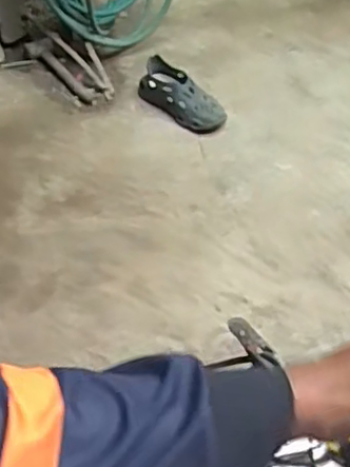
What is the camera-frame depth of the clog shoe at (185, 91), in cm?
164.2
